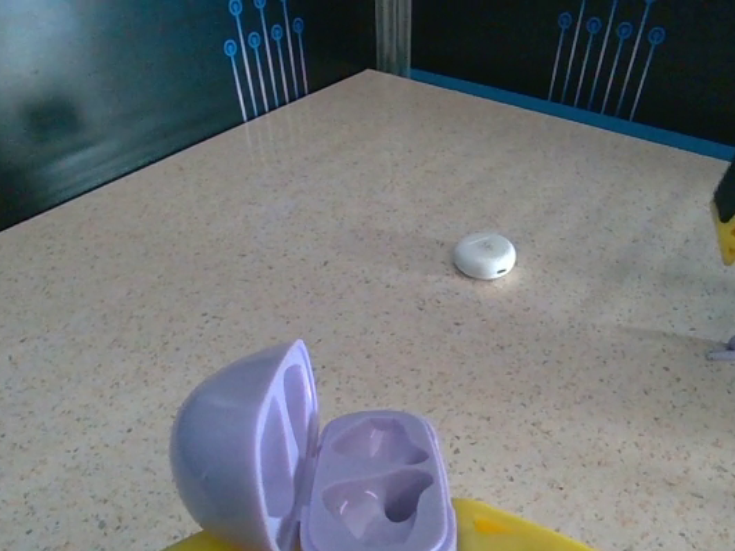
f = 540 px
(1) How wide does the white case located at (485, 255) measure? Report lengths in centimetres.
Solution: 5.0 centimetres
(2) How far into the scene is the lavender charging case located at (378, 519), counting from the camera? Report lengths in centimetres.
Solution: 7.4 centimetres
(3) How distant is the white case located at (485, 255) from the lavender charging case located at (378, 519)? Report lengths in centimetres.
Solution: 37.6 centimetres
